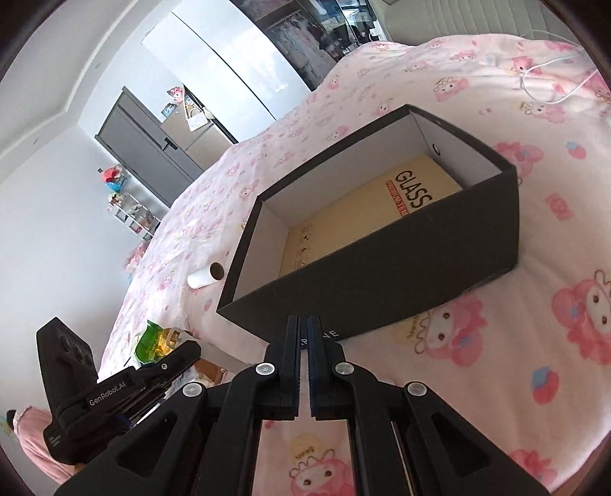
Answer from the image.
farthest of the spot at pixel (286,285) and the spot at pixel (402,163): The spot at pixel (402,163)
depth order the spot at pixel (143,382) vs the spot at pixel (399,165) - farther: The spot at pixel (399,165)
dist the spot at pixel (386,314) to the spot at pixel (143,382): 9 inches
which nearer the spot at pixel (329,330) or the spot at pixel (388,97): The spot at pixel (329,330)
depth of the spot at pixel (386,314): 9 inches
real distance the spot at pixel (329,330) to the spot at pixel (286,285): 3 inches
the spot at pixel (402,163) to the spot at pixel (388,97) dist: 12 inches
